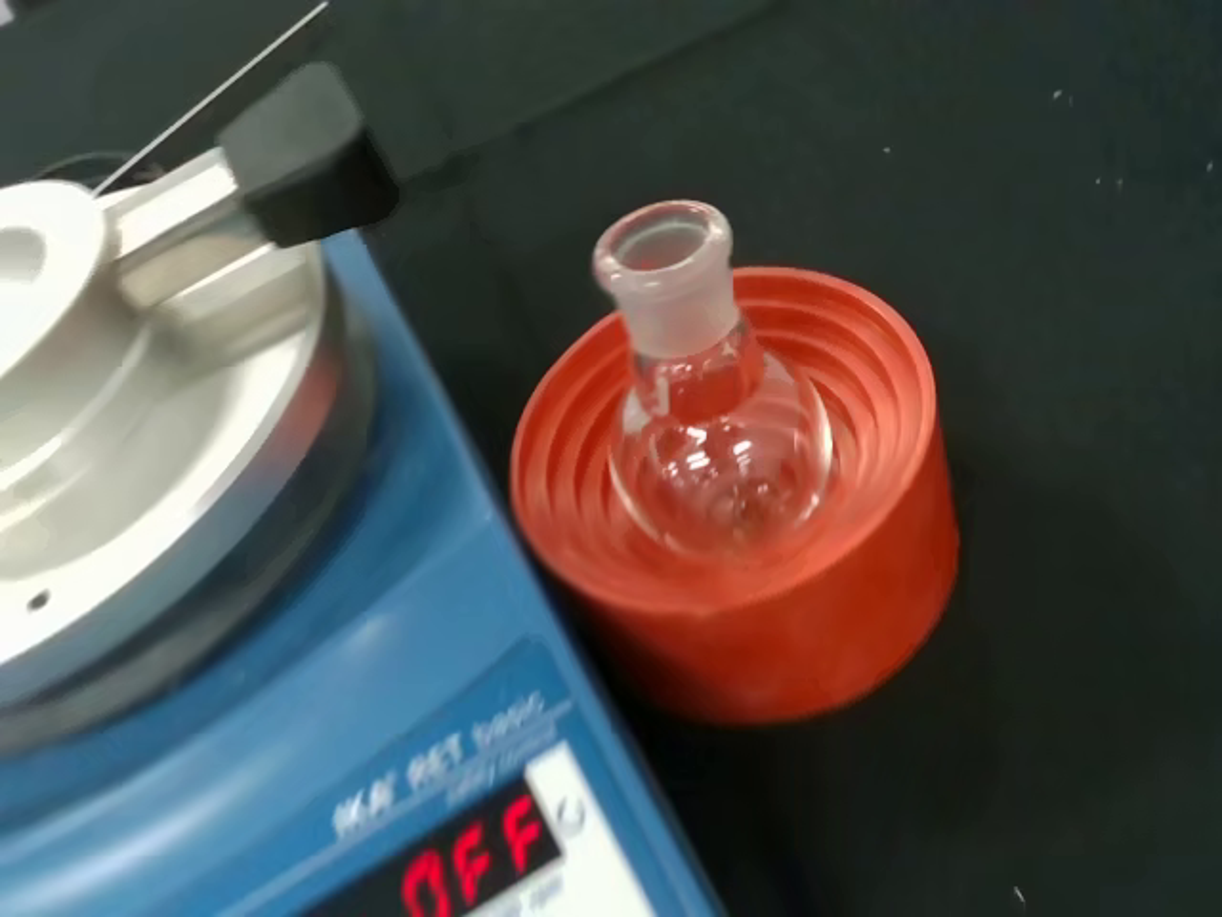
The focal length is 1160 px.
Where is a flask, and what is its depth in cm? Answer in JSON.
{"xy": [722, 444], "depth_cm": 24.3}
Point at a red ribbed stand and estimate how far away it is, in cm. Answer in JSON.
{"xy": [787, 635], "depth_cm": 22.9}
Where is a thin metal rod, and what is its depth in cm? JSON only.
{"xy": [146, 157], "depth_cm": 50.5}
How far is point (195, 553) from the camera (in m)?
0.220
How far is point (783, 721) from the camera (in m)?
0.255
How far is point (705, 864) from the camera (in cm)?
24.1
